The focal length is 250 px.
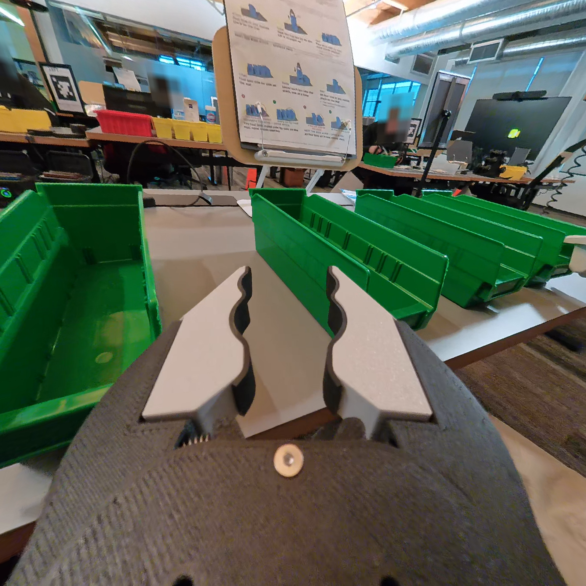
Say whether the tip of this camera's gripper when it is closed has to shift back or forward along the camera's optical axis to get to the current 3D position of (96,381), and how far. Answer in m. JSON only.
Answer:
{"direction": "forward", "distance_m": 0.046}

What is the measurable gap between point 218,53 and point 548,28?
7.651 metres

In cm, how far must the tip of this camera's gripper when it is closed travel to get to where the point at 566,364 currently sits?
197.4

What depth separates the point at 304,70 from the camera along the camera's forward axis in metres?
0.518

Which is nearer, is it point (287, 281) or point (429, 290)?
point (429, 290)

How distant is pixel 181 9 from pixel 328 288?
755.8 cm

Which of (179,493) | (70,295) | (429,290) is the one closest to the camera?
(179,493)

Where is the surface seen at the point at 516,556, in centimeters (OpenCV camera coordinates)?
(3.7, 4.4, 4.1)

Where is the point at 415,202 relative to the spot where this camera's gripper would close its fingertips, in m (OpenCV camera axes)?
(0.243, -0.165, 0.337)

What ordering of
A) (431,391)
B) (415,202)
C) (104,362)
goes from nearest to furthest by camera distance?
1. (431,391)
2. (104,362)
3. (415,202)

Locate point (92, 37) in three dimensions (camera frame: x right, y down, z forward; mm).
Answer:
(-3930, -5011, 4814)

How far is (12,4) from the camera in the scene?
12.646ft

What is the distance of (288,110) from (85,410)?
59.2 cm

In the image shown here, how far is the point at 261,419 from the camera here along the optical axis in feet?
0.621

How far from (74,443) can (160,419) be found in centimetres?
1.8

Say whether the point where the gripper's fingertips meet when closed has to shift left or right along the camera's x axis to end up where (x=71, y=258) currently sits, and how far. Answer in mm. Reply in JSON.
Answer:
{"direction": "left", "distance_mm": 278}

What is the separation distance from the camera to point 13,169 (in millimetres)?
476

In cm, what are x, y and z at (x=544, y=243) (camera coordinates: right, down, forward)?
(40.6, -8.0, 39.8)

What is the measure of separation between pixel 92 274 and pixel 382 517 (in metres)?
0.394

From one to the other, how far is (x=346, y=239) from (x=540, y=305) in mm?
335

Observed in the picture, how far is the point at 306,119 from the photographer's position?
20.85 inches

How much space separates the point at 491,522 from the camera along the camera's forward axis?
1.76 inches

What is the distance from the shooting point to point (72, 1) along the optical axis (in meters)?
4.443

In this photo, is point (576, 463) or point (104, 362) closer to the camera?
point (104, 362)

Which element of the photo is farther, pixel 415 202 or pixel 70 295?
pixel 415 202

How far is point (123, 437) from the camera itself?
0.058 metres

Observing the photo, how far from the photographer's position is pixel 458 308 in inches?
13.95
